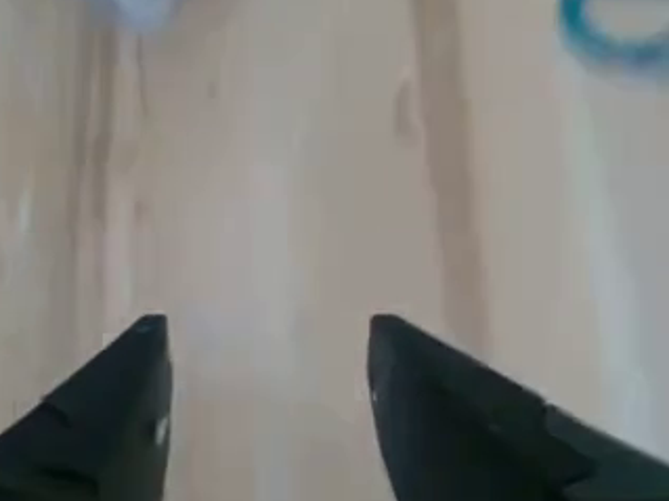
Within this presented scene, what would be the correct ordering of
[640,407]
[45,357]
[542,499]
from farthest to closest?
1. [640,407]
2. [45,357]
3. [542,499]

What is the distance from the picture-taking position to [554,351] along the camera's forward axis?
20.2cm

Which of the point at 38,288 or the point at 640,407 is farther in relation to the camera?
the point at 640,407

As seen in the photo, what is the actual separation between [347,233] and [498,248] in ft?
0.144

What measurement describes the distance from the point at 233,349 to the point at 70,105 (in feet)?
0.290

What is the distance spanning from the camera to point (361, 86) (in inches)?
8.39

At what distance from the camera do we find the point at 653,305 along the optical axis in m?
0.211

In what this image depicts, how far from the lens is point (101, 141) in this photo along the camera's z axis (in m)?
0.194

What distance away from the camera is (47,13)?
0.201 m

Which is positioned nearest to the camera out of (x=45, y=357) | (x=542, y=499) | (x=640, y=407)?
(x=542, y=499)

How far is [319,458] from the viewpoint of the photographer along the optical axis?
7.22 inches

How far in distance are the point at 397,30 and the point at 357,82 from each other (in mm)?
23

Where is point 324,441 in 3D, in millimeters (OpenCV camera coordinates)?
(-3, 51, 185)

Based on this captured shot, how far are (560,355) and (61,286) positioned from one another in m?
0.141

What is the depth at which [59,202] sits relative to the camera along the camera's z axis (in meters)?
0.187

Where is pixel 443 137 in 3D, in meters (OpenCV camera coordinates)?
(0.032, -0.034, 0.213)

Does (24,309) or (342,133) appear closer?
(24,309)

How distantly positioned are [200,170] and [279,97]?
0.112 ft

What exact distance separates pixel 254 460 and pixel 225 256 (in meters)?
0.056

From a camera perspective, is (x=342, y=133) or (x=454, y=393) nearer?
(x=454, y=393)

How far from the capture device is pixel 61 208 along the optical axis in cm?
18.7

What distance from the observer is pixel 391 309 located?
0.197m

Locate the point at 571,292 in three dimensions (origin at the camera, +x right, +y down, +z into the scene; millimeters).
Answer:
(66, 12, 208)
